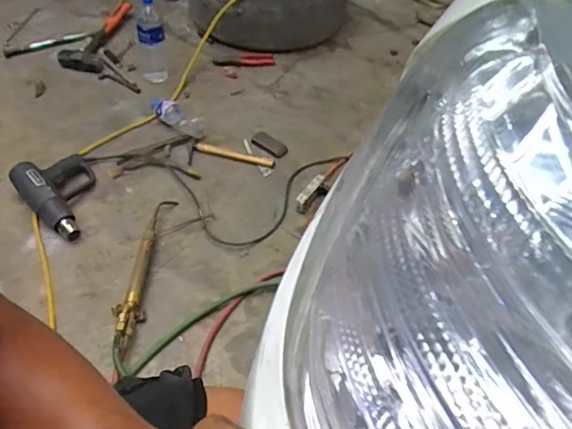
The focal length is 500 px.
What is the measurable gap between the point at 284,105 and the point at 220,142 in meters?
0.256

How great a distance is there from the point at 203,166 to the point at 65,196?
33.2cm

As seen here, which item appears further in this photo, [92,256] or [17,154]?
[17,154]

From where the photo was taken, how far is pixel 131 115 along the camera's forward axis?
1.375 m

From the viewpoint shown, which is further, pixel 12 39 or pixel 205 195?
pixel 12 39

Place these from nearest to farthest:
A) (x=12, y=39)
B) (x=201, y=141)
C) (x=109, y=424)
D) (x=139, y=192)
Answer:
(x=109, y=424), (x=139, y=192), (x=201, y=141), (x=12, y=39)

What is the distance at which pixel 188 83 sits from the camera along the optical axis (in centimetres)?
151.8

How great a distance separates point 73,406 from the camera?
0.983 ft

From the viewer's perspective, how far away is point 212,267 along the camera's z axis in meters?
1.059

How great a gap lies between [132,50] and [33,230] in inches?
27.81

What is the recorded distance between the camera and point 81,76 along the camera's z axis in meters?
1.436

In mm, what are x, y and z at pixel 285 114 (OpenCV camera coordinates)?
(-4, -298, 1497)

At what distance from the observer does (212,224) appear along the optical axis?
1.140 m

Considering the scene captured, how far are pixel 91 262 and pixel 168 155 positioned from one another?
1.185ft

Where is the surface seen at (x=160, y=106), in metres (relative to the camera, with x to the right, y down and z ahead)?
(-0.341, -0.292, 1.357)

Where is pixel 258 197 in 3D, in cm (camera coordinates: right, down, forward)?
(-6.6, -4.0, 118.5)

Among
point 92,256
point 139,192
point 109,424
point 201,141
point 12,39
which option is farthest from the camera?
point 12,39

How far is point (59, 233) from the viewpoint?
1.083 meters

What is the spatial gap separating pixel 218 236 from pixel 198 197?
0.149m

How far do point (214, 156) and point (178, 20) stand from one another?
2.370 ft

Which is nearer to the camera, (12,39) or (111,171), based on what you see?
(111,171)

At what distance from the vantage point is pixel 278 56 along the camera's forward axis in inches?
65.94

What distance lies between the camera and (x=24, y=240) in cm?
109.6
